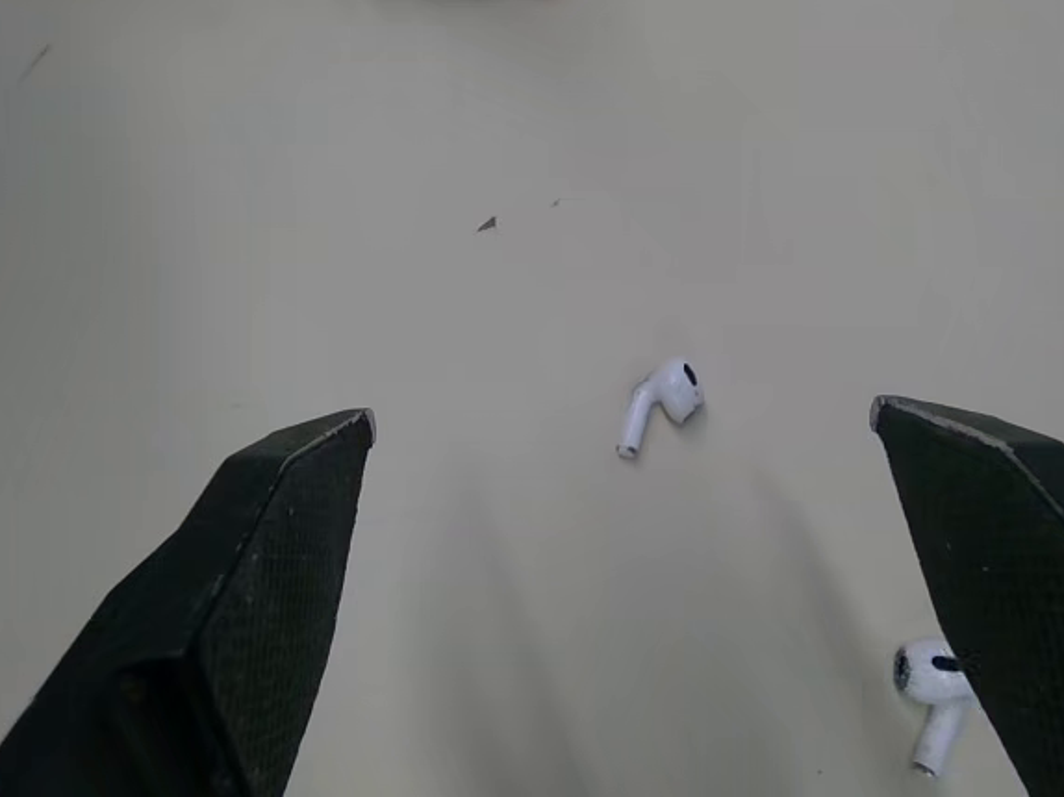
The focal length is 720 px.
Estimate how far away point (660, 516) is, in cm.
17.9
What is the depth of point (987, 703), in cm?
7.7
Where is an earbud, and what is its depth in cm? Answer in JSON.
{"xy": [673, 388], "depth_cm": 18.7}
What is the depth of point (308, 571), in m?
0.077
